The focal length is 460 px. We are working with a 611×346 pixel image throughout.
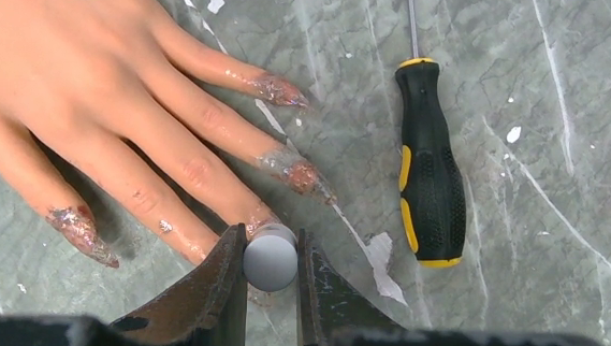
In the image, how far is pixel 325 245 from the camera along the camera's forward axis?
0.199m

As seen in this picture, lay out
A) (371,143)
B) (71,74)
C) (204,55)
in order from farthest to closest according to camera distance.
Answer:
(371,143)
(204,55)
(71,74)

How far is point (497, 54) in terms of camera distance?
20.9cm

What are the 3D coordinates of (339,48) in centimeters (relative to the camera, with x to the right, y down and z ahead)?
(1.5, -5.4, 20.2)

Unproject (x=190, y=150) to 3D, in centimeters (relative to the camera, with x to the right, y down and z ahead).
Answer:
(-4.3, -0.8, 17.3)

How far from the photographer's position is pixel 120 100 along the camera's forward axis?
0.164m

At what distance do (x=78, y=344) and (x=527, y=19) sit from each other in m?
0.228

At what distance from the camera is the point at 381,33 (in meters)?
0.204

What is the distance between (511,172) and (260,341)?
13.3cm

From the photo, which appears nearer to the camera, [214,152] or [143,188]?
[143,188]

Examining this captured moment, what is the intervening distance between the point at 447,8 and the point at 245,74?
0.096m

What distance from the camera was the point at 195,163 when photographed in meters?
0.173

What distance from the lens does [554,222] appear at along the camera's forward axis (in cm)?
21.0

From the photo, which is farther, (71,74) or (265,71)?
(265,71)

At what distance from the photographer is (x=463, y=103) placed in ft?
0.680

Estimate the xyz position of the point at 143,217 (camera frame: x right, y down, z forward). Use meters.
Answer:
(-0.059, 0.016, 0.168)

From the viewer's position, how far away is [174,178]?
0.174 meters

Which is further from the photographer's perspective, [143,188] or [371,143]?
[371,143]

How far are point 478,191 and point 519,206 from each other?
2.0 cm

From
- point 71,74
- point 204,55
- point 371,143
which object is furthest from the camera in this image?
point 371,143

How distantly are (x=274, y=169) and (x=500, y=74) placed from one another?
4.41 inches

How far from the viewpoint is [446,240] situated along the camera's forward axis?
0.590ft

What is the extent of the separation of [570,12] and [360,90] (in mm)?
105
